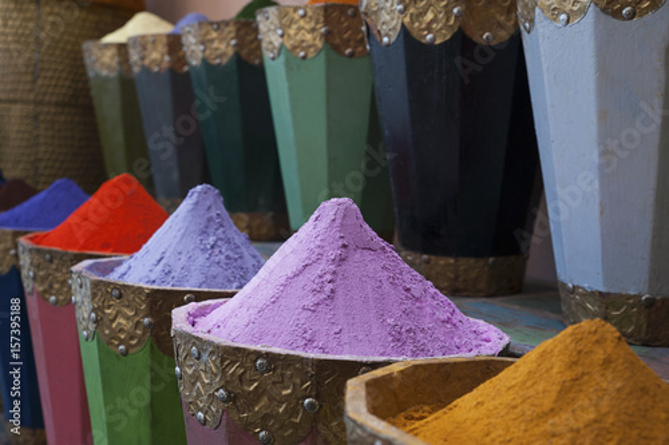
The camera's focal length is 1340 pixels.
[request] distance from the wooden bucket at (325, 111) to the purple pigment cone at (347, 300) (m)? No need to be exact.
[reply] 0.8
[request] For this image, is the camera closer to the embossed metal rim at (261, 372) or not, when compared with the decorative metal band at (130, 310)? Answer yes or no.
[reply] Yes
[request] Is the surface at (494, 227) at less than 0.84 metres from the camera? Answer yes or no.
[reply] No
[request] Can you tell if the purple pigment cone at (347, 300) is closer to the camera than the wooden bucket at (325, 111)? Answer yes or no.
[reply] Yes
